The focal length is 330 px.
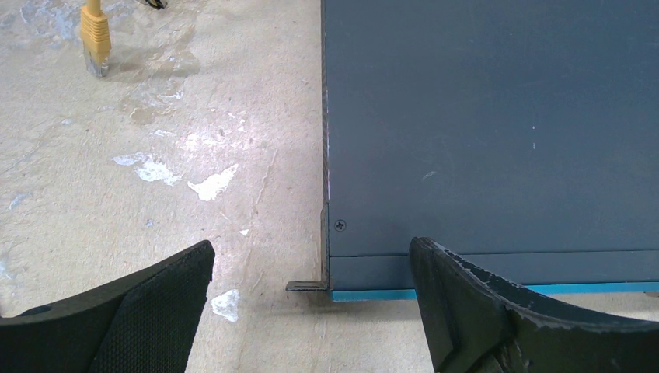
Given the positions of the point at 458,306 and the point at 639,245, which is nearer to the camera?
the point at 458,306

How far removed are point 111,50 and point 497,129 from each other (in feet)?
0.790

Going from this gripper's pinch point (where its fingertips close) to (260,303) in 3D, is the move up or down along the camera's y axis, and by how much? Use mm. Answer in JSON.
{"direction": "down", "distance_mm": 40}

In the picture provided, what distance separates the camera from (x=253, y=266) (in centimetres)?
19.3

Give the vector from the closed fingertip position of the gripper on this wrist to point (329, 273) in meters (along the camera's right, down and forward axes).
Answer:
(0.006, 0.015, 0.005)

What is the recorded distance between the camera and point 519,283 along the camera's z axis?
0.160 meters

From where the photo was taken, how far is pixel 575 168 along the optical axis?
17.6cm

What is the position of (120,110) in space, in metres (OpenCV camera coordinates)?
(-0.133, -0.049, 0.205)

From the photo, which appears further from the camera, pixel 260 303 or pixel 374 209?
pixel 260 303

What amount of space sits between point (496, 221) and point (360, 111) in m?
0.087

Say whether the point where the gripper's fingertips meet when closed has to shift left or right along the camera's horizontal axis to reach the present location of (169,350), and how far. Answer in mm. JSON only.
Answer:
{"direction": "left", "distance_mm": 43}

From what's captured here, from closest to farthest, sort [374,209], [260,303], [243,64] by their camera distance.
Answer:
[374,209] → [260,303] → [243,64]

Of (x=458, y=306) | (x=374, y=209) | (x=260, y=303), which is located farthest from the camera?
(x=260, y=303)

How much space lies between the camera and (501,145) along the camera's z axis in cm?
17.4

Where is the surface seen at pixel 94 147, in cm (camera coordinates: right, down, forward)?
(-14.5, -2.5, 19.9)

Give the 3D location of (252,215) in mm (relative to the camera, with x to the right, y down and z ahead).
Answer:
(-49, 16, 199)

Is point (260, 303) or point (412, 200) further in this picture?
point (260, 303)

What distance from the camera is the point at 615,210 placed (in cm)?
17.3

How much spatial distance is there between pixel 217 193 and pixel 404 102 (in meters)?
0.120

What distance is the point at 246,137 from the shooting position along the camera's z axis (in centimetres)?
20.9

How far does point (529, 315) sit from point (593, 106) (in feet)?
0.575

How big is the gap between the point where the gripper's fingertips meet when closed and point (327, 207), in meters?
0.020

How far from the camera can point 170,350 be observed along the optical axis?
0.102 metres

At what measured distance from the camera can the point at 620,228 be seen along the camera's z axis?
0.171 meters

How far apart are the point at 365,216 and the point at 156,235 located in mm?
123

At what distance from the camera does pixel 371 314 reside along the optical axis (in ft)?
0.633

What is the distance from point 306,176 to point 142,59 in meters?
0.131
